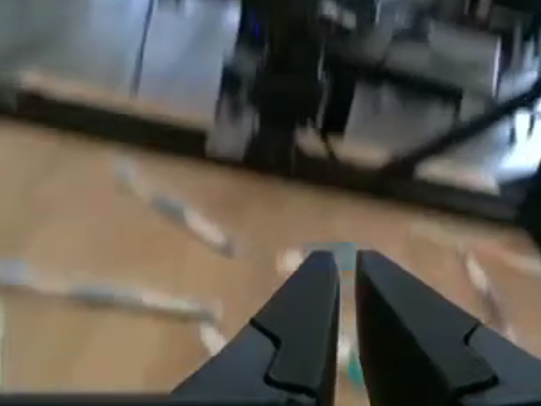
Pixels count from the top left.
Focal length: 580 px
**Question:** Depth of the point at (x=66, y=246) from the viewer?
**Answer:** Approximately 21.1 inches.

**Question:** From the camera, how far is the point at (x=251, y=155)?
**Answer:** I'd say 29.3 inches.

**Question:** Does the point at (x=298, y=333) or the point at (x=413, y=107) sit farther from the camera?
**Answer:** The point at (x=413, y=107), I'd say.

**Question:** What is the distance between the camera and the point at (x=394, y=246)?
**Answer:** The point at (x=394, y=246) sits about 25.6 inches away.

**Question:** I'm checking: the point at (x=520, y=253) further than 10 inches from the camera?
**Answer:** Yes

**Question:** Looking at this photo, what's the depth of the point at (x=130, y=161)?
**Answer:** The point at (x=130, y=161) sits about 27.5 inches away.

